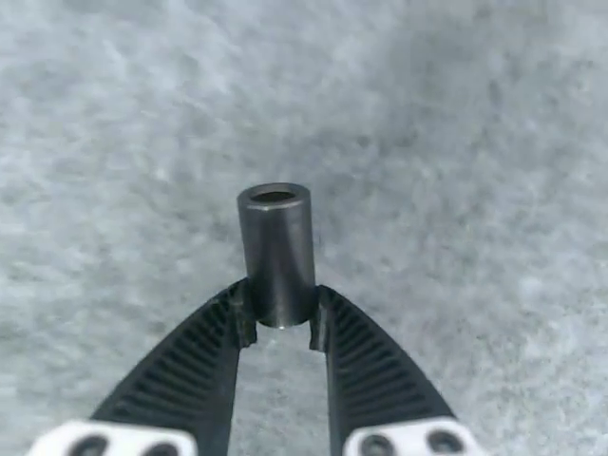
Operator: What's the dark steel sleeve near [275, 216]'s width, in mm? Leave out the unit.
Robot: 17
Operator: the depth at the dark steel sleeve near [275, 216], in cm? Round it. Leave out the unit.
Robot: 10
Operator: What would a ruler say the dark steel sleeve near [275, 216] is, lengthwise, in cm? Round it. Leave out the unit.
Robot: 4
